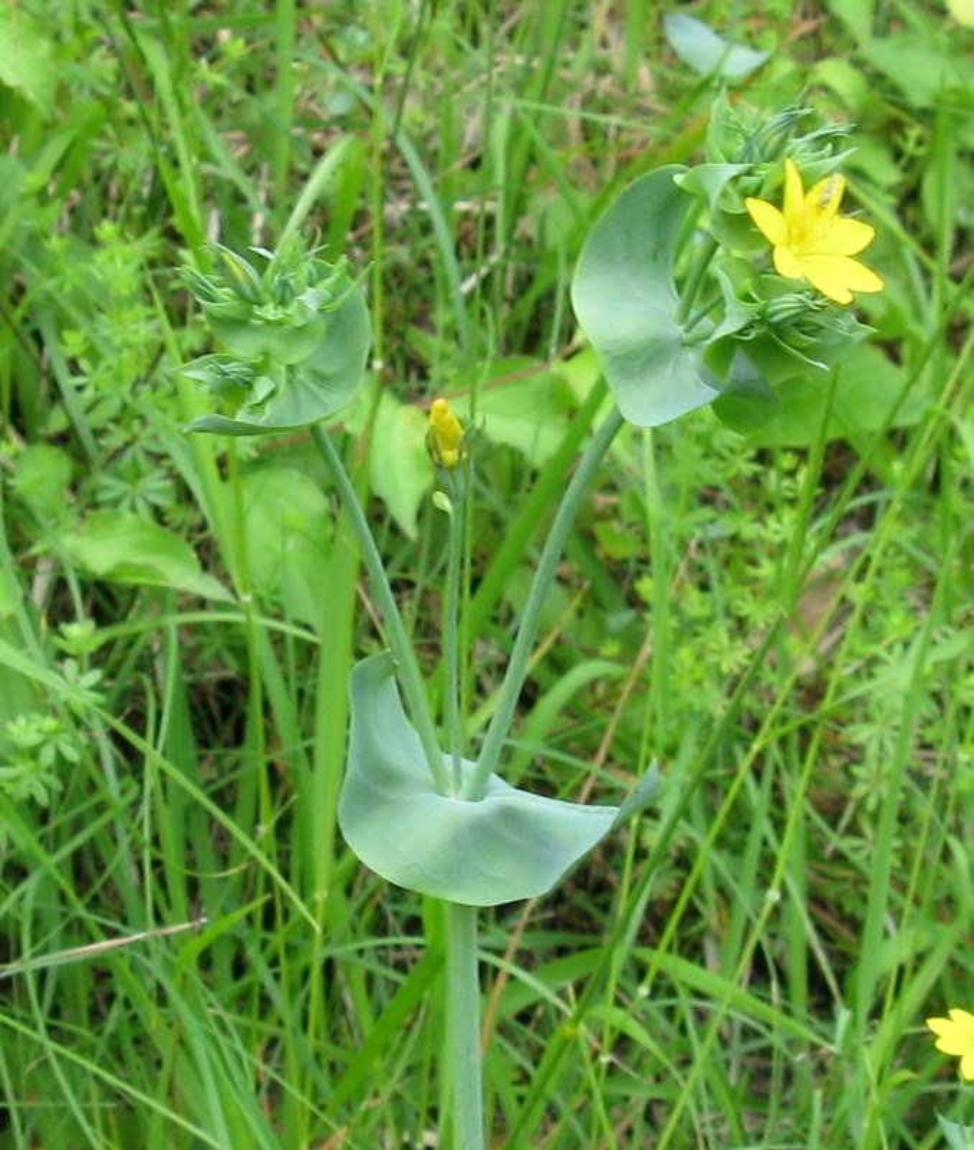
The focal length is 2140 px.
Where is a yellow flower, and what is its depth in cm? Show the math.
Position in the image: (816, 236)
Opposite edges: (785, 161), (862, 291)
Size in the image = √((862 - 785)² + (291 - 161)²) = 151 px
Physical size ≈ 2.2 cm
Distance = focal length × physical size / size in the image = 2140 × 2.2 / 151 = 31.2 cm
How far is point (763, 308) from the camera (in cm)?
31.4
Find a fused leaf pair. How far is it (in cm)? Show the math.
Position in the image: (448, 824)
Opposite edges: (348, 761), (569, 867)
Size in the image = √((569 - 348)² + (867 - 761)²) = 245 px
Physical size ≈ 4.1 cm
Distance = focal length × physical size / size in the image = 2140 × 4.1 / 245 = 35.8 cm
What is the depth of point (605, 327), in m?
0.34
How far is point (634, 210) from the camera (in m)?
0.34
